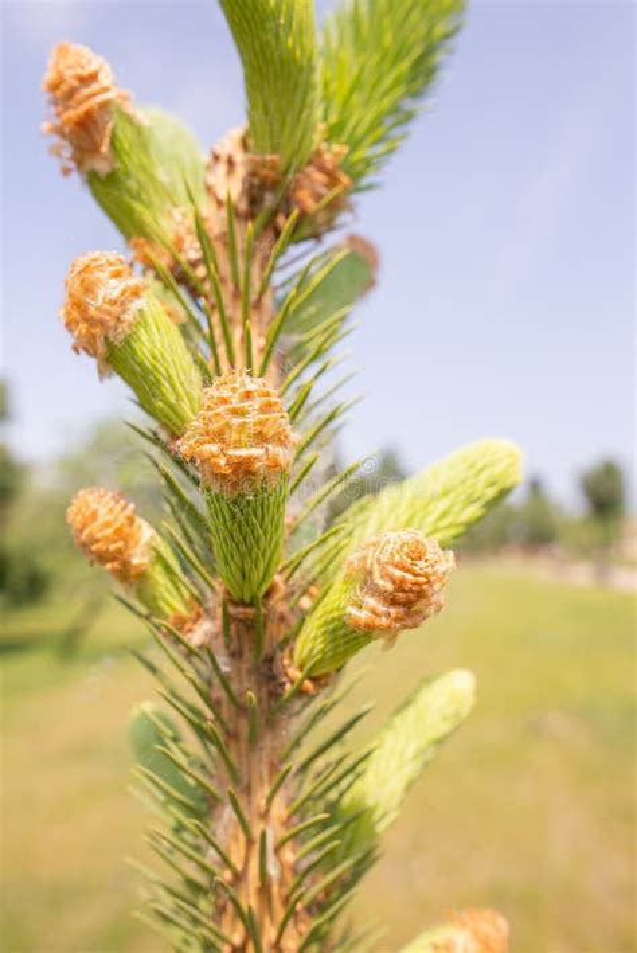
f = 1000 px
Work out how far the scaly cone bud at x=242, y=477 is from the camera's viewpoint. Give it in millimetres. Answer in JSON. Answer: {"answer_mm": 110}
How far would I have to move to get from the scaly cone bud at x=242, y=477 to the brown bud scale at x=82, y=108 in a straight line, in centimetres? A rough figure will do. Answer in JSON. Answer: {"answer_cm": 6}
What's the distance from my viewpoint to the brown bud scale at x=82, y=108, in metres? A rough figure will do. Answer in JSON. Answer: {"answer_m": 0.14}
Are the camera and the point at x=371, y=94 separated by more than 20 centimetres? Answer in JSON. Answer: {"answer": false}
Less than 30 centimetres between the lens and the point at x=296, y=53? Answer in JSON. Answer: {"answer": true}
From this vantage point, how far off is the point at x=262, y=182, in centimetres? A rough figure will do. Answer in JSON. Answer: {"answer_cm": 15}
